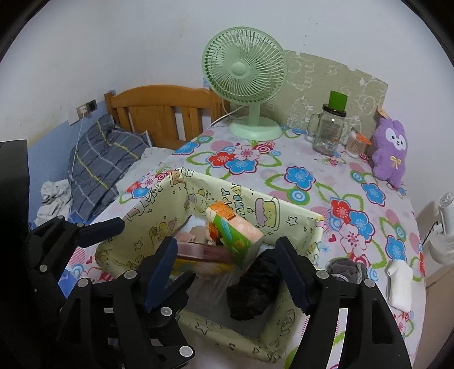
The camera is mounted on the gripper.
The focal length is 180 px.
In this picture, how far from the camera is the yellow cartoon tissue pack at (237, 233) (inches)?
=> Its depth is about 7.0in.
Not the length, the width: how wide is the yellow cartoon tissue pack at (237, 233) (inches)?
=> About 1.5in, judging by the image.
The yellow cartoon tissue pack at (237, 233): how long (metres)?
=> Roughly 0.078m at its longest.
